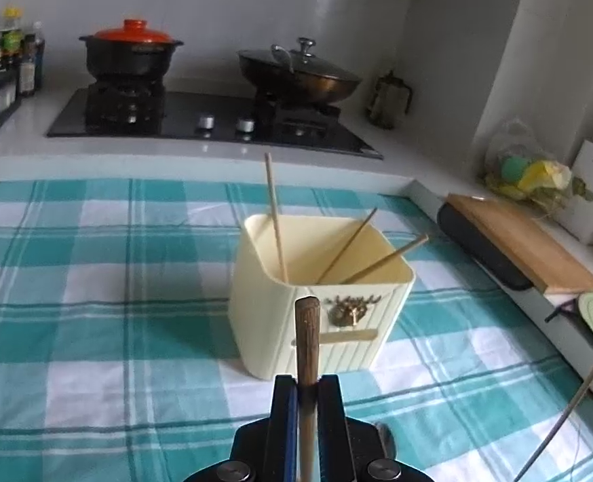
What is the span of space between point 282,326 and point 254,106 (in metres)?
0.897

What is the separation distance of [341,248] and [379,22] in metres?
1.107

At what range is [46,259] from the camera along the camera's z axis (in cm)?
48.9

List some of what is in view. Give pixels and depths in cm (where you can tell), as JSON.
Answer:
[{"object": "checked tablecloth", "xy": [68, 306], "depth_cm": 43.2}, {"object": "orange-lidded pot", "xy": [133, 49], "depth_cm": 79.6}, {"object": "gas hob", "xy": [212, 117]}, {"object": "upright wooden chopstick", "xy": [307, 334]}, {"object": "wok", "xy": [298, 75], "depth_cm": 89.8}, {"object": "cream utensil holder", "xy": [261, 320], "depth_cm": 38.5}]

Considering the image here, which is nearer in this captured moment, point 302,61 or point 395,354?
point 395,354

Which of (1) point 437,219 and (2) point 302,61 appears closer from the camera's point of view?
(1) point 437,219

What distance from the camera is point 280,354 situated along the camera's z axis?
1.298ft

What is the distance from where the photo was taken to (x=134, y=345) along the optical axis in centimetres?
41.0

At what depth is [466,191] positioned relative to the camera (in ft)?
3.133

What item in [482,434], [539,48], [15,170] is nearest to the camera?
[482,434]

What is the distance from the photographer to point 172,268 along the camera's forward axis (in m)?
0.539

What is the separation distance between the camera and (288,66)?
0.854m

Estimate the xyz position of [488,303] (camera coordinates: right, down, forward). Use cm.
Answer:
(32.3, 10.1, 65.0)

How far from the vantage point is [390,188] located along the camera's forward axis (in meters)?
0.920

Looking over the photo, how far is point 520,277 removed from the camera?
0.635 metres

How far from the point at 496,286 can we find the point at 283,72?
636 mm

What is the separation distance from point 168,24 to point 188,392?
108.8 cm

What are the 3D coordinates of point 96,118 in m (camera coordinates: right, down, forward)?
(-0.431, -0.274, 0.812)
